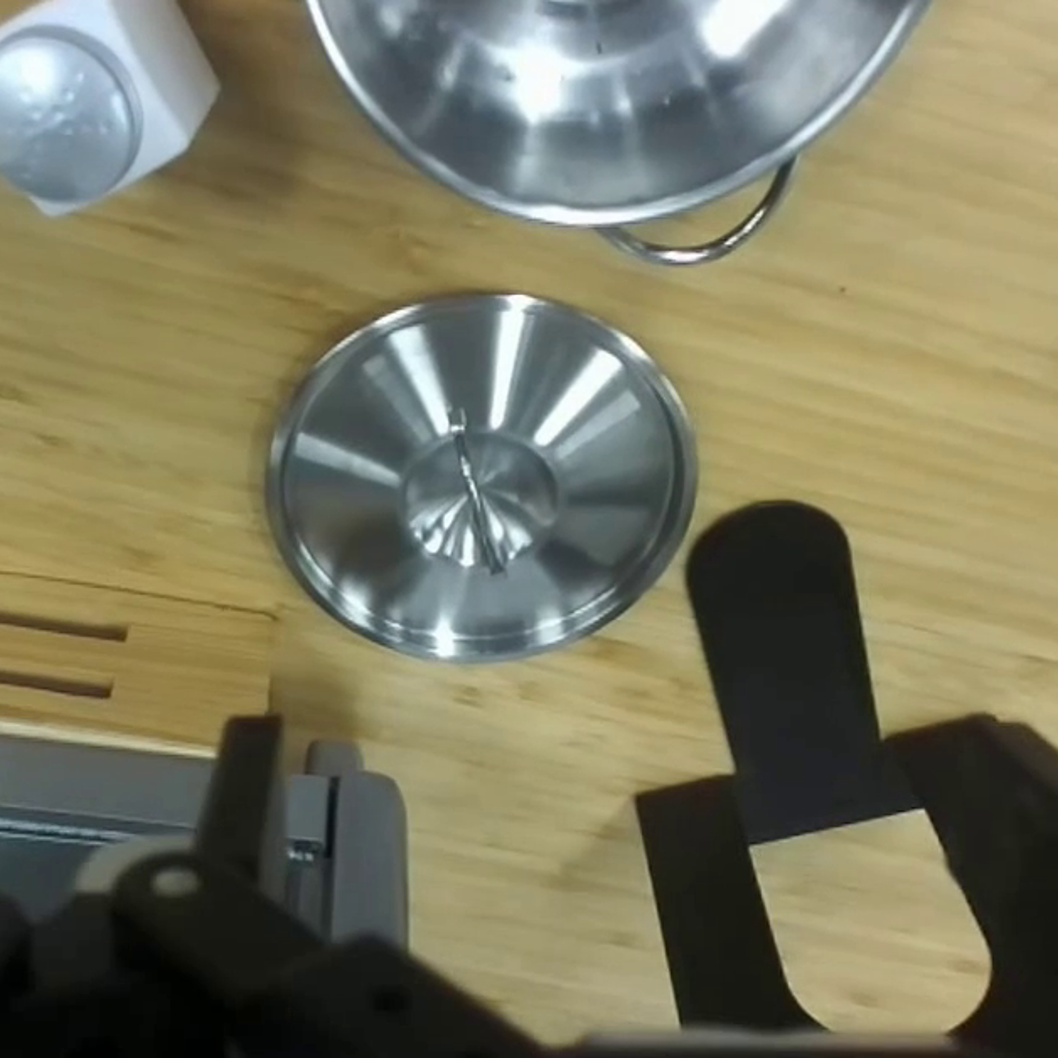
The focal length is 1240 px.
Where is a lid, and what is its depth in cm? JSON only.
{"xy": [486, 469], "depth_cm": 34.7}
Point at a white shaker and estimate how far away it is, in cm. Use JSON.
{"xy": [88, 81], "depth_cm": 22.9}
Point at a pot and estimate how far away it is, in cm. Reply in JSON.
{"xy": [597, 112], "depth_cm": 28.0}
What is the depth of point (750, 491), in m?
0.358
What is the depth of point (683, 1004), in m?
0.364
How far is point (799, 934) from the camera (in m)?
0.472
